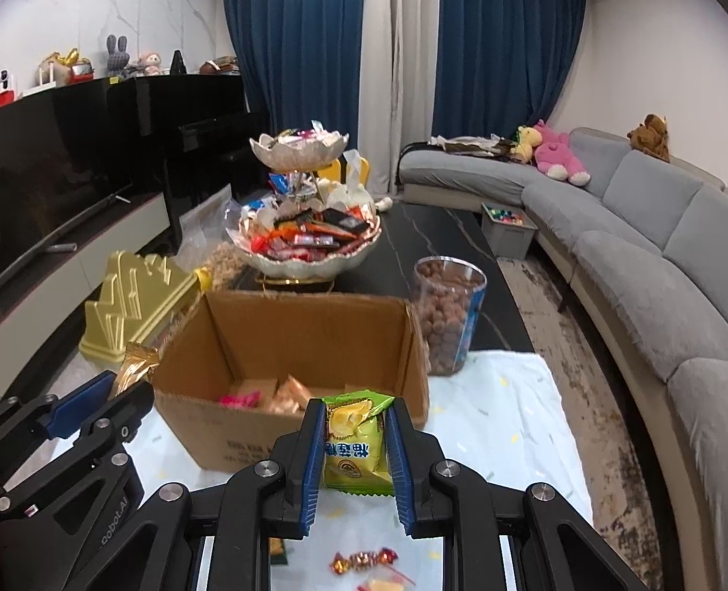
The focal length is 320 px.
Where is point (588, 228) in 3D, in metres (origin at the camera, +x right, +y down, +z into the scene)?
(0.916, -0.294, 1.066)

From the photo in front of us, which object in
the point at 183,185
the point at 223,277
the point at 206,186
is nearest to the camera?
the point at 223,277

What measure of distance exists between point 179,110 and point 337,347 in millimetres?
2101

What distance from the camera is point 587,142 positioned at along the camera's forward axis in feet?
5.84

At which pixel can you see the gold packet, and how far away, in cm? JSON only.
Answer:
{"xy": [134, 366], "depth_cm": 14.2}

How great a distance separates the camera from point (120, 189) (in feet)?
4.47

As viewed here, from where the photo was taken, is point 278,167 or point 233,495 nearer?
point 233,495

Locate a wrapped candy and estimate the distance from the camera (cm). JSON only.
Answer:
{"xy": [364, 560], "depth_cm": 21.9}

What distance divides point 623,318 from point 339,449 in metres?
1.02

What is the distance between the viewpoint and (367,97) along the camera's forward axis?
217.5 centimetres

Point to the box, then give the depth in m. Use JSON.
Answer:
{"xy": [225, 431], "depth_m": 0.233}

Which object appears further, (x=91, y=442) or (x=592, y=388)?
(x=592, y=388)

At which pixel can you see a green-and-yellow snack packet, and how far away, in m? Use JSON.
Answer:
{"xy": [355, 441], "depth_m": 0.100}

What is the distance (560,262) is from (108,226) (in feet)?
6.79

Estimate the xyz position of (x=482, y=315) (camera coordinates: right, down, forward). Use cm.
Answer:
(22.0, 3.5, 56.6)

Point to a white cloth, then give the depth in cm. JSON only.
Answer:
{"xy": [502, 420], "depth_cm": 37.0}

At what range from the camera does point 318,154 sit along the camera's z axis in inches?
21.57

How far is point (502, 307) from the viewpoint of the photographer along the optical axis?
59.1cm

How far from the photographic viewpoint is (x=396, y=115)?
223.7 cm

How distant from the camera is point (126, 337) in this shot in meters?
0.32

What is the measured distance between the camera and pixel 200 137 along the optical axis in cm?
147.7

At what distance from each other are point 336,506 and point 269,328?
21.1 cm
